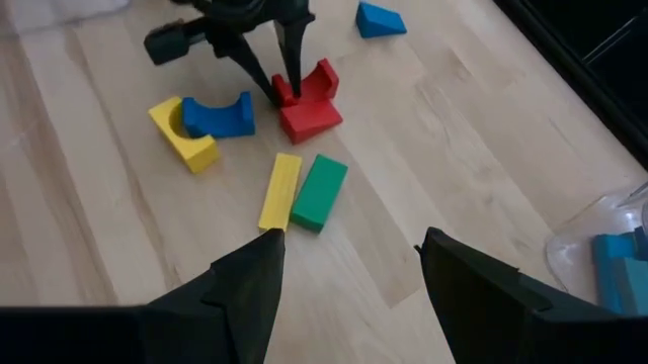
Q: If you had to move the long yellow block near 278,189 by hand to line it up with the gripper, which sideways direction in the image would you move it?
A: right
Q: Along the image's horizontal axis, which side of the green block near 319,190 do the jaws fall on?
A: right
